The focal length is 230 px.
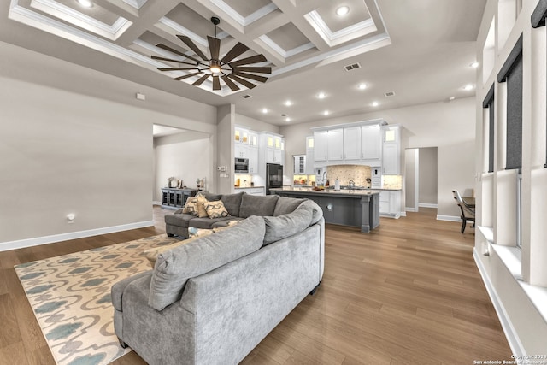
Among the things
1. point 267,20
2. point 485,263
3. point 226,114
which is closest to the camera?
point 485,263

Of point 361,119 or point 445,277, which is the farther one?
point 361,119

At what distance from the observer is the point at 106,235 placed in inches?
189

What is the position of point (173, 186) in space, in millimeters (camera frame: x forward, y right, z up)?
(9008, -3961, -169)

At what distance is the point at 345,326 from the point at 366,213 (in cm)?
350

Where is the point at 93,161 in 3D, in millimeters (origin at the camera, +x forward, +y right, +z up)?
(4805, -3785, 432)

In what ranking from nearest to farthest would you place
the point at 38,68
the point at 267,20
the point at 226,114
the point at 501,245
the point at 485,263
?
1. the point at 501,245
2. the point at 485,263
3. the point at 267,20
4. the point at 38,68
5. the point at 226,114

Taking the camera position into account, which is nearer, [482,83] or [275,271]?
[275,271]

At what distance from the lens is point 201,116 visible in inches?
270

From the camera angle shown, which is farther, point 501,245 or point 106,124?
point 106,124

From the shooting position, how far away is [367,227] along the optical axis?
198 inches

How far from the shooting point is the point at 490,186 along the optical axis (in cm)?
295

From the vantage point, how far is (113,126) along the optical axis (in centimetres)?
507

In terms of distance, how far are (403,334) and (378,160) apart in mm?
6117

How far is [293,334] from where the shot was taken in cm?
181

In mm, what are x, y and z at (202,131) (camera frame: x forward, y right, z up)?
(6906, -2158, 1551)

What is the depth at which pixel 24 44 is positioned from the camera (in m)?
3.90

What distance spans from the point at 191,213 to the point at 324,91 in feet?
14.5

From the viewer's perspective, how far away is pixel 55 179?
4.35 metres

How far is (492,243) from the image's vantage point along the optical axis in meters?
2.37

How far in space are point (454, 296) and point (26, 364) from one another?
12.0ft

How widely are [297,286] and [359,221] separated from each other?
12.3ft

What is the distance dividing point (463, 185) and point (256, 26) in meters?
6.72
